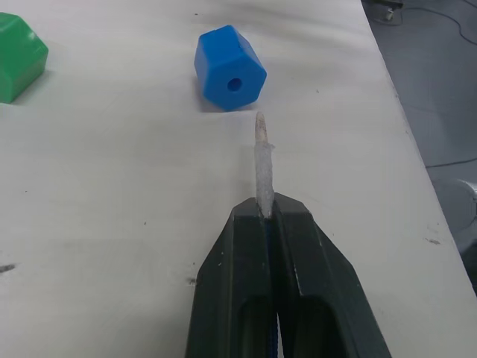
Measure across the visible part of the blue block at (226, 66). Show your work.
Real size ≈ 4.0 cm
Edges: (213, 30), (242, 106)
Size in the image = √((242 - 213)² + (106 - 30)²) = 81 px
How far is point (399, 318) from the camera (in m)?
0.098
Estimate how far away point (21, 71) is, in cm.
13.2
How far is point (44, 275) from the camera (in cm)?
9.2
